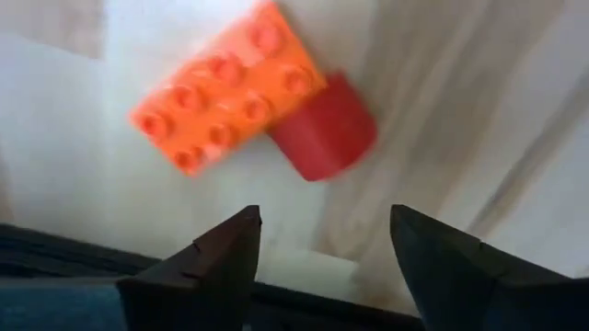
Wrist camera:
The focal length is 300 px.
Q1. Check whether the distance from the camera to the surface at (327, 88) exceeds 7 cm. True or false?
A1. true

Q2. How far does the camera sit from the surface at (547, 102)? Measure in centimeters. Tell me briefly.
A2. Maybe 12.0 cm.

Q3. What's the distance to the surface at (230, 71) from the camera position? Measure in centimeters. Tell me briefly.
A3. About 9.5 cm from the camera.

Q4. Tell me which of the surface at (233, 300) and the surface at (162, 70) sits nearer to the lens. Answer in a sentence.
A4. The surface at (233, 300) is nearer the lens.

